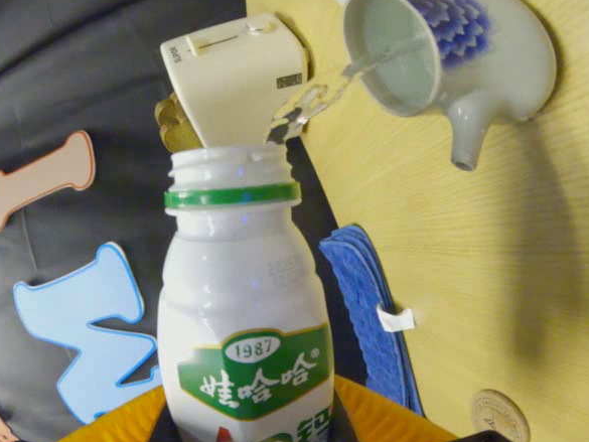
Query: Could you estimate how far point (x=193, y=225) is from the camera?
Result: about 3.2 inches
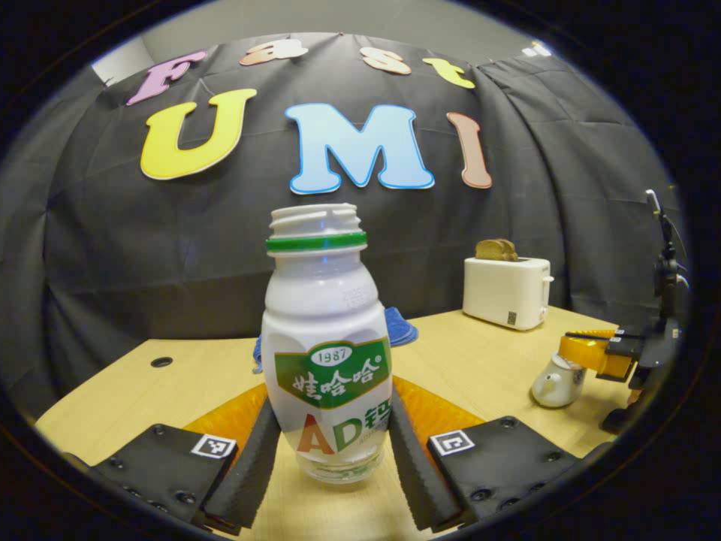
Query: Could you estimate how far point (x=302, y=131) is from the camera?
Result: about 19.3 inches
